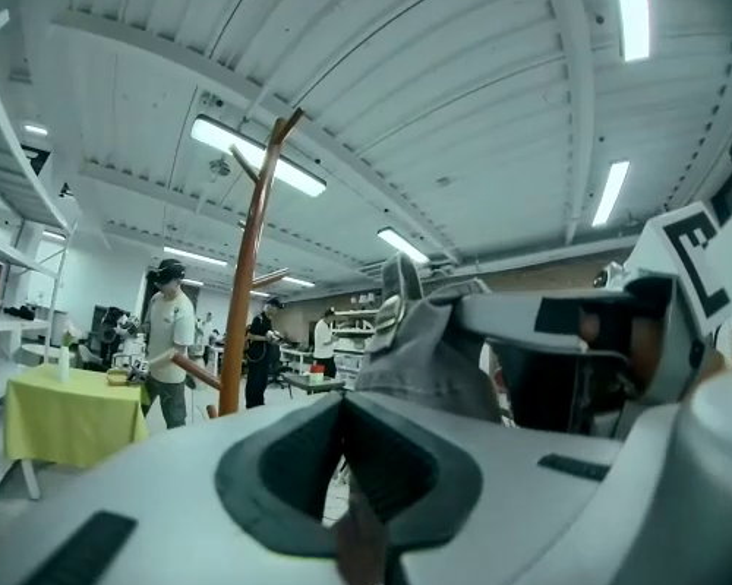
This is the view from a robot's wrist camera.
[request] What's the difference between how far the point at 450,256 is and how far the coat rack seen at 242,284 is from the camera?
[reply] 330 cm
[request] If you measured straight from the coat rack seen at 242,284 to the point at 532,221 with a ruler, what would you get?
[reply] 371 cm
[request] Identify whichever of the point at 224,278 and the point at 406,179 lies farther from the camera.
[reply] the point at 224,278
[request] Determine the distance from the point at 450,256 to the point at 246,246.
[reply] 370 cm
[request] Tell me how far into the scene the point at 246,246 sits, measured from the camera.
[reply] 34 cm
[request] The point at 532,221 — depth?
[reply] 276 cm
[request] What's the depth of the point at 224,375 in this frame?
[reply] 29 cm
